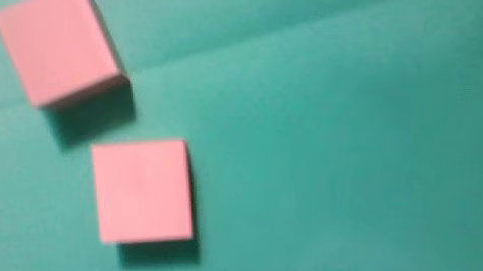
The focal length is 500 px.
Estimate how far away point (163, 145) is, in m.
0.16
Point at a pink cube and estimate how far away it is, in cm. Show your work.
Pixel: (54, 35)
Endpoints: (15, 66), (104, 27)
Apparent size = sqrt((104 - 15)^2 + (66 - 27)^2) = 97 px
Actual size: about 3.0 cm
Depth = focal length * actual size / apparent size = 500 * 3.0 / 97 = 15.5 cm
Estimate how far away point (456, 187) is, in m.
0.19
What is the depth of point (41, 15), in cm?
15.4
